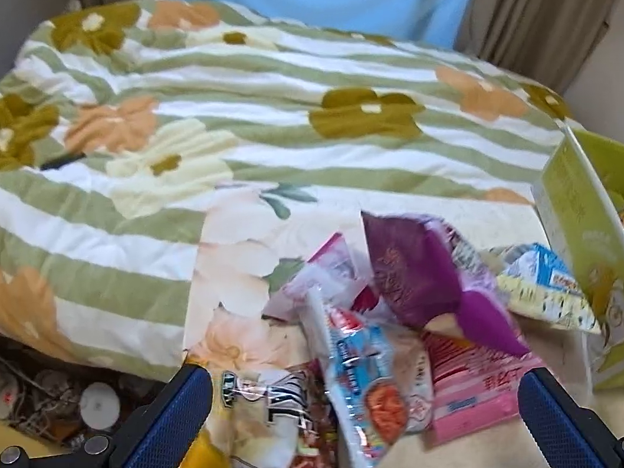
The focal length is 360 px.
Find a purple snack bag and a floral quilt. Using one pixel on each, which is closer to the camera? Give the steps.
Purple snack bag: pixel (427, 273), depth: about 21.1 cm
Floral quilt: pixel (120, 206), depth: about 54.9 cm
Depths: 21.1 < 54.9
Answer: purple snack bag
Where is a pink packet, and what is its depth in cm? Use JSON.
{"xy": [473, 379], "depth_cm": 25.6}
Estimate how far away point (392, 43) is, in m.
1.078
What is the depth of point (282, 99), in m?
0.778
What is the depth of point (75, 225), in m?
0.497
